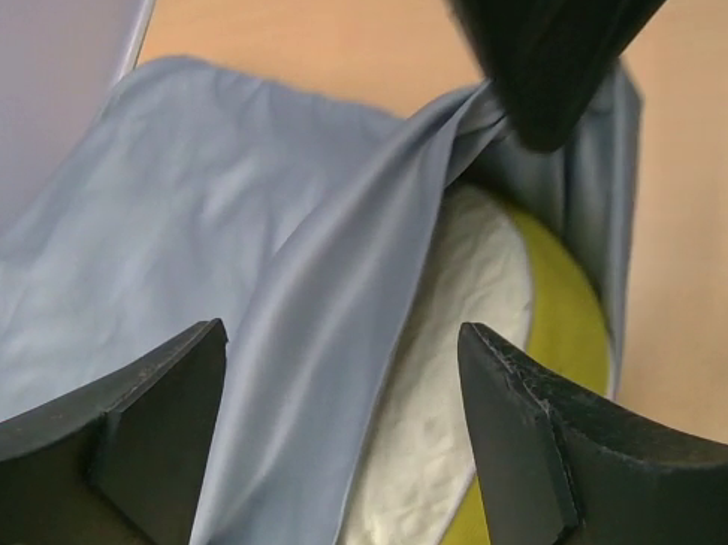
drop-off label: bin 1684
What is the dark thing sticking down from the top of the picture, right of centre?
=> It looks like one of the gripper's fingers.
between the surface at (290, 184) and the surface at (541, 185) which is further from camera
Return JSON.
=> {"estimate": "surface at (290, 184)"}
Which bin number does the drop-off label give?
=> The drop-off label gives bin 1684.
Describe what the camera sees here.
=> Dark gripper fingers reach in from the edges of the picture over a crumpled piece of grey fabric. Beside the fabric is a pale, off-white item with a yellow-green border, and the surface behind is a plain tan or orange-brown.
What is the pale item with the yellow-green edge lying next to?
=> It is next to the folded grey fabric, which partly covers it.
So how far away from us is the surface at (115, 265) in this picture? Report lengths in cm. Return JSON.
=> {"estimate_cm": 44.2}
